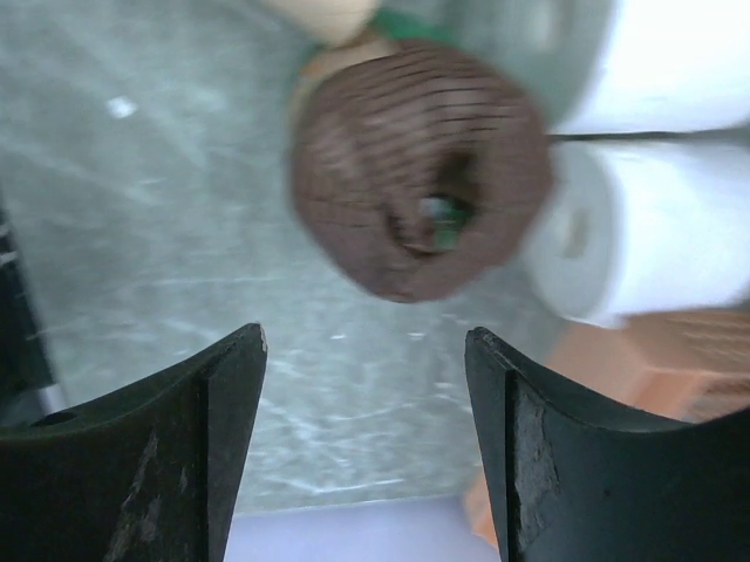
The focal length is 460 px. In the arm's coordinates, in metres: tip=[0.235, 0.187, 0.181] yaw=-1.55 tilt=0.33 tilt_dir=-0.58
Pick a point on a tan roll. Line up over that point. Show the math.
Tan roll: pixel (334, 22)
Going straight down, the gripper lands at: (355, 260)
Offset right in the picture: about -0.001 m
Offset up in the picture: about 0.080 m
Picture right, in the arm's axes = (cos(yaw), sin(yaw)) = (cos(-1.55), sin(-1.55)) = (0.021, -1.000)
Picture up, in the arm's axes = (-sin(yaw), cos(yaw)) = (1.000, 0.021)
Move = offset right * picture right + offset up * picture up = -0.001 * (0.021, -1.000) + 0.080 * (1.000, 0.021) = (0.080, 0.003) m
New position = tip + move = (0.235, 0.187) + (0.080, 0.003) = (0.315, 0.190) m
Length of the move = sqrt(0.080^2 + 0.003^2) = 0.080 m
Lined up before moving (within 0.02 m)? 0.080 >= 0.02, so no
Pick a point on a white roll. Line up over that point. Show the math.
White roll: pixel (641, 228)
Going straight down, the gripper lands at: (355, 260)
Offset right in the picture: about 0.156 m
Offset up in the picture: about -0.016 m, after correcting for the viewing angle (in raw pixels, the point is above the landing spot)
Picture right, in the arm's axes = (cos(yaw), sin(yaw)) = (cos(-1.55), sin(-1.55)) = (0.021, -1.000)
Picture up, in the arm's axes = (-sin(yaw), cos(yaw)) = (1.000, 0.021)
Move = offset right * picture right + offset up * picture up = 0.156 * (0.021, -1.000) + (-0.016) * (1.000, 0.021) = (-0.013, -0.156) m
New position = tip + move = (0.235, 0.187) + (-0.013, -0.156) = (0.222, 0.031) m
Length of the move = sqrt((-0.013)^2 + (-0.156)^2) = 0.157 m
Lined up before moving (within 0.02 m)? 0.157 >= 0.02, so no
